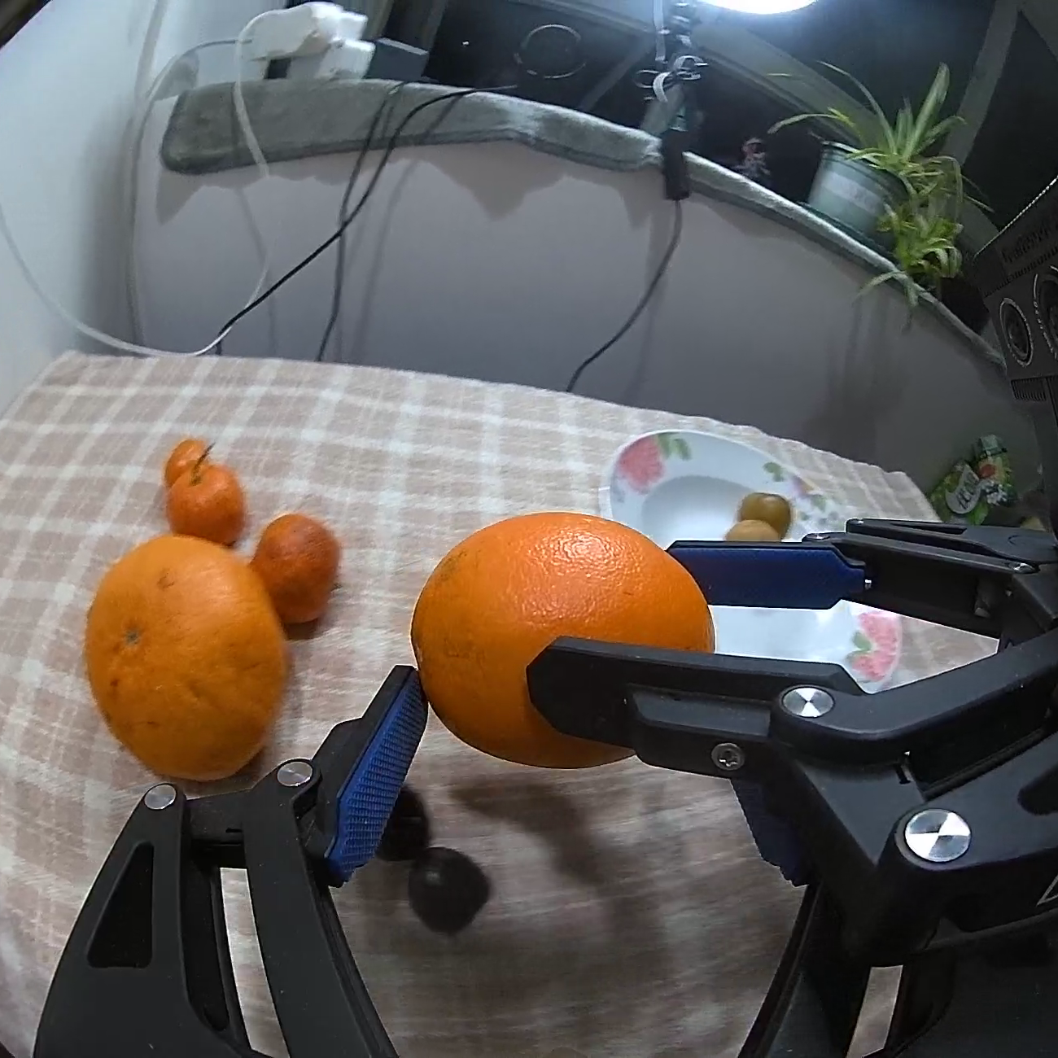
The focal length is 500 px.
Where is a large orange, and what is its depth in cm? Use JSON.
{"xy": [525, 582], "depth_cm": 9.9}
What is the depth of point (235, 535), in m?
0.176
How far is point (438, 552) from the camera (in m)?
0.212
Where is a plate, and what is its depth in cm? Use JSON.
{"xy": [674, 487], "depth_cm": 26.8}
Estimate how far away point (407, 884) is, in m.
0.118
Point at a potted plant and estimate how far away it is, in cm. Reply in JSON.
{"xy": [872, 174], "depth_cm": 37.9}
